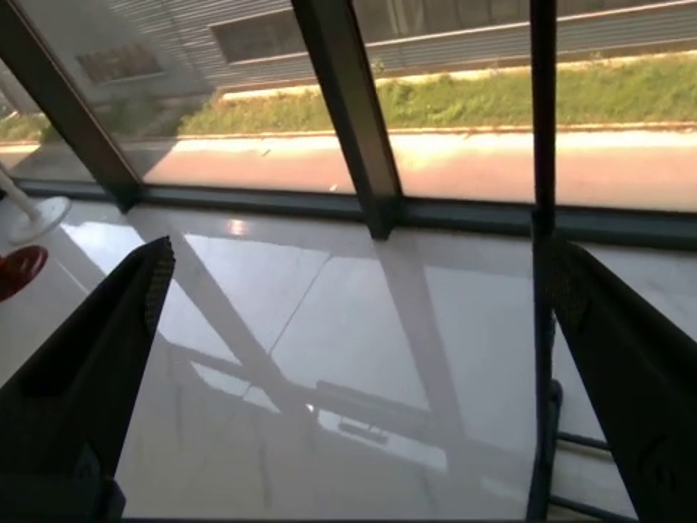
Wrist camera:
> How far is the point at column 372, row 440 located from the point at column 31, row 58? Use feet. Return JSON.
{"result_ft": 5.2}
> For this image, determine the depth of the point at column 372, row 440. Use feet. Return JSON.
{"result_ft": 3.3}
> Depth estimate for the point at column 497, row 205, please. Use feet. Return JSON.
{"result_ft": 4.1}
> Please report the distance between the lens and the point at column 31, row 58. Use feet. Return JSON.
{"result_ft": 4.9}
> What is the depth value of the point at column 198, row 179? Use feet. Return JSON.
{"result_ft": 5.6}
> From where this photo was taken, how far away is the point at column 384, row 403? Use feet. Return JSON.
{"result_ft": 3.4}
> How much distance separates the camera from the point at column 302, row 240? Use feet. Return JSON.
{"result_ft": 4.6}
> Say whether the point at column 298, row 400 is located less than 8 ft from the camera that shot this. Return JSON.
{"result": true}
